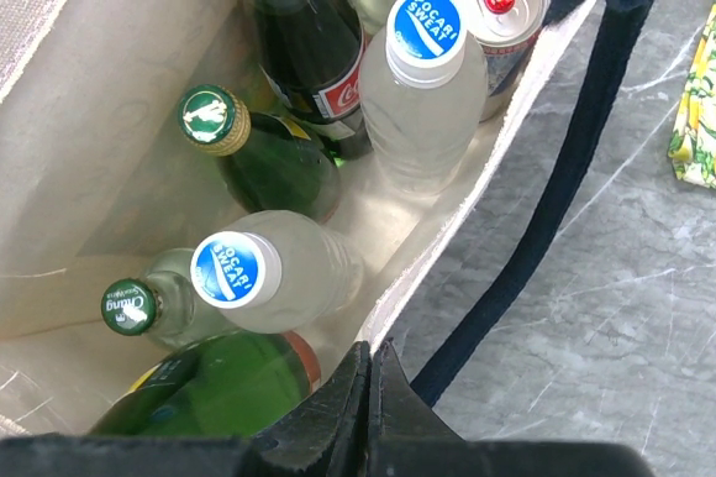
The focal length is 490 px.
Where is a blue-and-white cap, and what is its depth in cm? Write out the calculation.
Pixel: (425, 31)
Endpoints: (387, 44), (464, 44)
Apparent size = 464 − 387 = 77 px
Real size ≈ 2.9 cm
Distance from the camera = focal length × real size ÷ apparent size = 490 × 2.9 ÷ 77 = 18.5 cm
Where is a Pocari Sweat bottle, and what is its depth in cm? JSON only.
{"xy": [422, 80], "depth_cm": 19.3}
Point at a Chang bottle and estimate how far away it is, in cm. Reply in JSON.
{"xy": [277, 167], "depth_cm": 26.3}
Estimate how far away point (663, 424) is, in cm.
38.2
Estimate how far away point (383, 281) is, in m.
0.371
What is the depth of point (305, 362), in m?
0.262
